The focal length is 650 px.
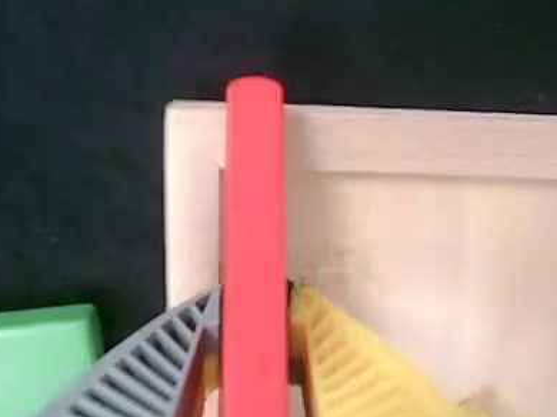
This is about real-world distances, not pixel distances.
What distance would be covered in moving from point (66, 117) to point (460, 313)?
0.083m

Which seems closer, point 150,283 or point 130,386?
point 130,386

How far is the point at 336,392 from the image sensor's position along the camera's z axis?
101 mm

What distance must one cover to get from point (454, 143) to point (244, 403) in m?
0.059

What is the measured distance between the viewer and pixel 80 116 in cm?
11.3

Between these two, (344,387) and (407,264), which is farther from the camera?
(407,264)

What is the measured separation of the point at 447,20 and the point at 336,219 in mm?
40

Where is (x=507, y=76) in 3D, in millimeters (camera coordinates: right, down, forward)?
(41, -23, 116)

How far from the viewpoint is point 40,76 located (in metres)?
0.111

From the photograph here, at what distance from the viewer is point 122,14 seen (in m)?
0.109

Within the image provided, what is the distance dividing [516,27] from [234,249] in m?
0.063

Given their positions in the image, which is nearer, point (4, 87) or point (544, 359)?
point (4, 87)

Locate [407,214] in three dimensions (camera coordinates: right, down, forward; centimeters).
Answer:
(2.4, 0.1, 12.2)

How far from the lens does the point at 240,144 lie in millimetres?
102

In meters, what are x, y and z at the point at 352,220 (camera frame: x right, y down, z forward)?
(0.014, 0.002, 0.123)

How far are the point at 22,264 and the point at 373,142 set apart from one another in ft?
0.225

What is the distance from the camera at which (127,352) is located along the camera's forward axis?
0.103 m

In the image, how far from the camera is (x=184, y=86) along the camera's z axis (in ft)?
0.370

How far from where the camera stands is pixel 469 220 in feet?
0.403

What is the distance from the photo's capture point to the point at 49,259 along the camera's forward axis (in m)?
0.120

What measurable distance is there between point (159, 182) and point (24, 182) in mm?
24
